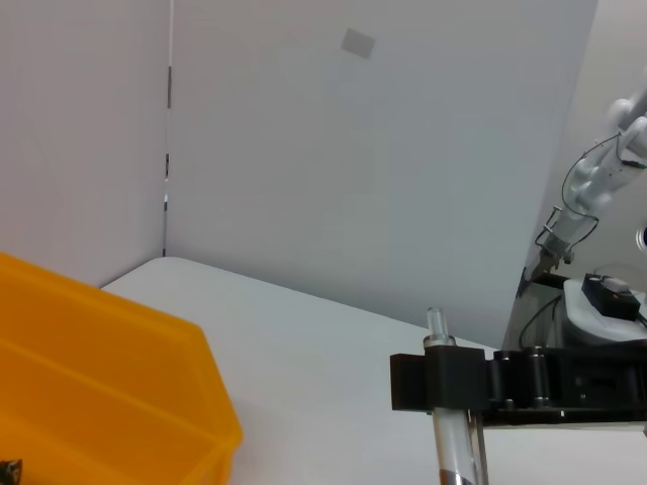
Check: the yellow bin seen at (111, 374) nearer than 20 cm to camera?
no

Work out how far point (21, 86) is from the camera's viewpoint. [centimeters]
46.9 cm

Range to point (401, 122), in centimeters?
60.7 cm

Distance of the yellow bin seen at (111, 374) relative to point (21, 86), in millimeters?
241 mm

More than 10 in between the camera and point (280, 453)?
yes

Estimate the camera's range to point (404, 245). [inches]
25.5 in

